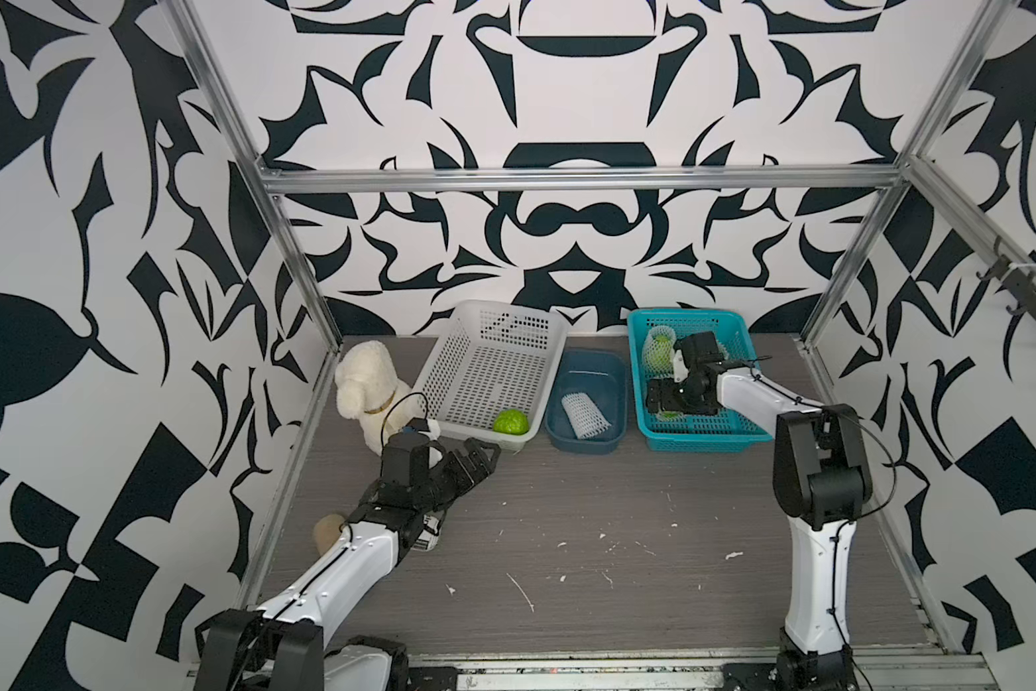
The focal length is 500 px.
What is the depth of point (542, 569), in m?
0.88
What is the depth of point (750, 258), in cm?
111.5
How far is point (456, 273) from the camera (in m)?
1.13
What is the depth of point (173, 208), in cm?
76.3
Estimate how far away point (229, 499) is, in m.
0.90
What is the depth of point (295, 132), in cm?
88.5
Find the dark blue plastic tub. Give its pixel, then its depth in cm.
(603, 375), 115.3 cm
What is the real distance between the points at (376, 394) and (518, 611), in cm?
44.9
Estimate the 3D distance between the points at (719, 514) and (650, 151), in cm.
68.6
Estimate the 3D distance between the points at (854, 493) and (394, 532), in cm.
55.0
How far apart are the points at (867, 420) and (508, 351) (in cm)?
79.6
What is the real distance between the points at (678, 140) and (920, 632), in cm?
93.4
